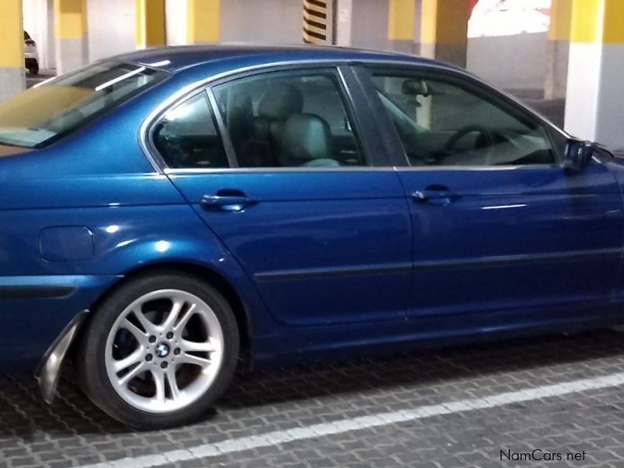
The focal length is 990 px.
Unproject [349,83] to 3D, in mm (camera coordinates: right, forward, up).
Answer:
(171, 4469, 678)

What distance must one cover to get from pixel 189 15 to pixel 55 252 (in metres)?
9.10

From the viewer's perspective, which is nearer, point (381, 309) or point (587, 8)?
point (381, 309)

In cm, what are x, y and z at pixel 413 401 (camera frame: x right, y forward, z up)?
(47, 456, -77)

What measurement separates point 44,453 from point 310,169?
5.25 ft

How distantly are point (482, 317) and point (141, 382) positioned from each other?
5.35ft

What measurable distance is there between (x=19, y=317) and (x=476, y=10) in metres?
32.6

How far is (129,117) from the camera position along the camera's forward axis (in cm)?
403

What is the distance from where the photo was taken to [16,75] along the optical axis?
420 inches

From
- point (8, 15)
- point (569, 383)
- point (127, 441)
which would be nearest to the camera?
point (127, 441)

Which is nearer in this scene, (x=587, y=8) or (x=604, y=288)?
(x=604, y=288)

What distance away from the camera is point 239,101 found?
4293 mm

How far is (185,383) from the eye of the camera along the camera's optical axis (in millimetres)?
4262

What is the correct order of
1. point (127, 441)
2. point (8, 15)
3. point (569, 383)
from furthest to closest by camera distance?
point (8, 15)
point (569, 383)
point (127, 441)

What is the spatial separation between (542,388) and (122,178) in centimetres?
226

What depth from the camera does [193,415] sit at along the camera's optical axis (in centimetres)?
419

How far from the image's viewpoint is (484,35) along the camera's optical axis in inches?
1341

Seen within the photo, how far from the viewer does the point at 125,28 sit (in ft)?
106

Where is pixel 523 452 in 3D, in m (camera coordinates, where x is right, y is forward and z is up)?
(0.86, 4.00, -0.88)

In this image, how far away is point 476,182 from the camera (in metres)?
4.60

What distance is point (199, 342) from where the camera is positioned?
4223 mm

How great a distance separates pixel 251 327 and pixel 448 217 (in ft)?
3.38

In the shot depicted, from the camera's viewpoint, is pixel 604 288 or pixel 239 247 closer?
pixel 239 247
